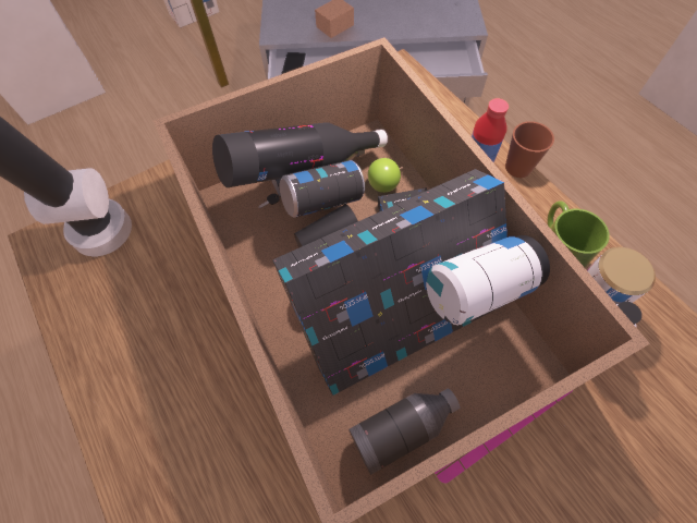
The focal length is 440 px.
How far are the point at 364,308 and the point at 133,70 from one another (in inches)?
89.54

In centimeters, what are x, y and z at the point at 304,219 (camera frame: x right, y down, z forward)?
(-7.7, -7.4, 78.1)

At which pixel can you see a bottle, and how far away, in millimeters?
(285, 150), 659 millimeters

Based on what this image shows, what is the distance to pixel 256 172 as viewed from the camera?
644mm

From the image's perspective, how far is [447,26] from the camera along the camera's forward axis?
149.5cm

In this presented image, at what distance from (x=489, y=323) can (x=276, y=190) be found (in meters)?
0.434

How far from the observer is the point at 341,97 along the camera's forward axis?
0.795 metres

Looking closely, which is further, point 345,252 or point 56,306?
point 56,306

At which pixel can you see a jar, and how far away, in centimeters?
(487,278), 51.5 centimeters

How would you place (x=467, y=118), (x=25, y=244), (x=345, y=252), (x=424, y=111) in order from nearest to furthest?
(x=345, y=252)
(x=424, y=111)
(x=25, y=244)
(x=467, y=118)

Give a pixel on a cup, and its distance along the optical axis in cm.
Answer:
[530, 140], 79.8 cm

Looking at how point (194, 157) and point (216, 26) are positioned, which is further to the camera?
point (216, 26)

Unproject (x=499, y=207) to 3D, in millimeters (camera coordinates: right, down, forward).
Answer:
(194, -69, 573)

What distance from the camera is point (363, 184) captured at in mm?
699

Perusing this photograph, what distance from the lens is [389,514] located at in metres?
0.571

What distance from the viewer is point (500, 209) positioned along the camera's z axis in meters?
0.575

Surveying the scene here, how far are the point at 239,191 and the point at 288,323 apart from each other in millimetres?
276

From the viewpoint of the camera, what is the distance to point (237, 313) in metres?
0.522

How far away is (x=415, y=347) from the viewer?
2.074ft

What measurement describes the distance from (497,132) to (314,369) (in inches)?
18.64
